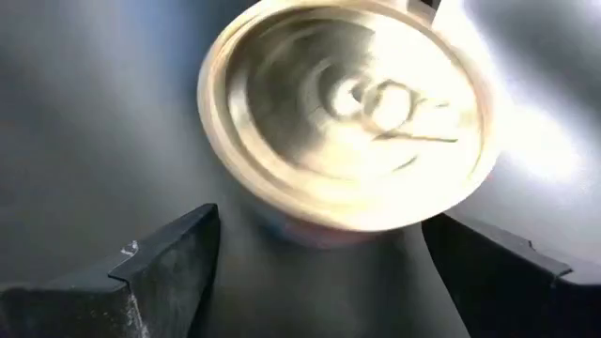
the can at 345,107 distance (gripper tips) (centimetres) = 4.4
